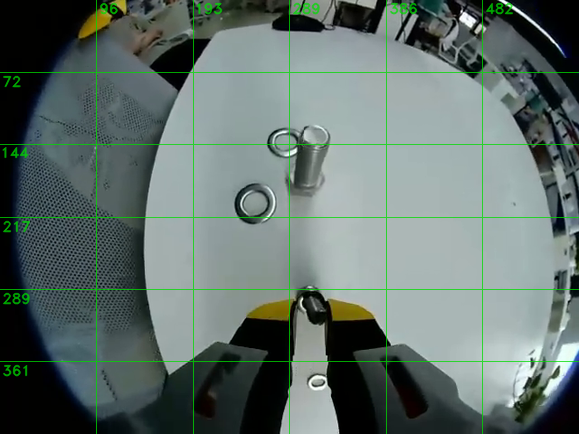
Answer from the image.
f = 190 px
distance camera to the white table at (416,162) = 18.9 centimetres
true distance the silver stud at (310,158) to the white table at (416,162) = 14.9 centimetres
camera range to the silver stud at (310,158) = 11.6 centimetres
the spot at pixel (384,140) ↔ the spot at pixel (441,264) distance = 15.2 centimetres
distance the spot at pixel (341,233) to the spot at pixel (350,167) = 6.6 centimetres
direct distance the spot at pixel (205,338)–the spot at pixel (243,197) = 13.3 centimetres
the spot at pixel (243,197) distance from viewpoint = 16.0 centimetres
